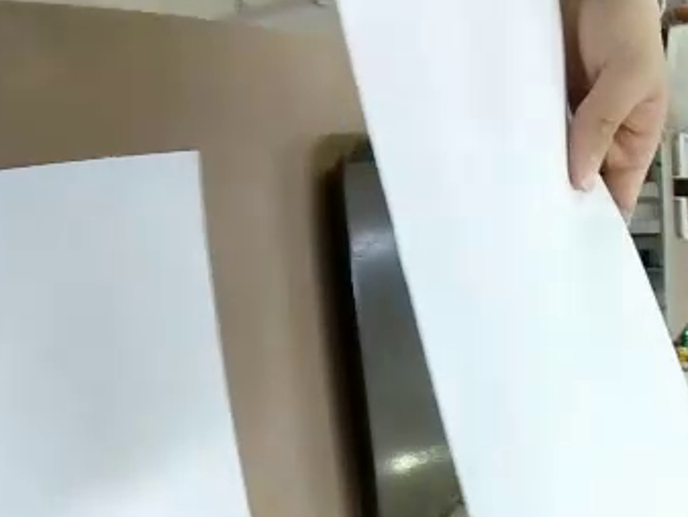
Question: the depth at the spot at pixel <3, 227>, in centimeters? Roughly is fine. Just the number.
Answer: 35

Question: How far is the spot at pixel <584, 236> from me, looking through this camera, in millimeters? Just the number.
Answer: 310

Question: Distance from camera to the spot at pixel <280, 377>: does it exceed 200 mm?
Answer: yes

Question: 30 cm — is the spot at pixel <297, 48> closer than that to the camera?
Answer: no

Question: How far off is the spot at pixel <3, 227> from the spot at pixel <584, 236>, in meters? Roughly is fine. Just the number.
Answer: 0.28

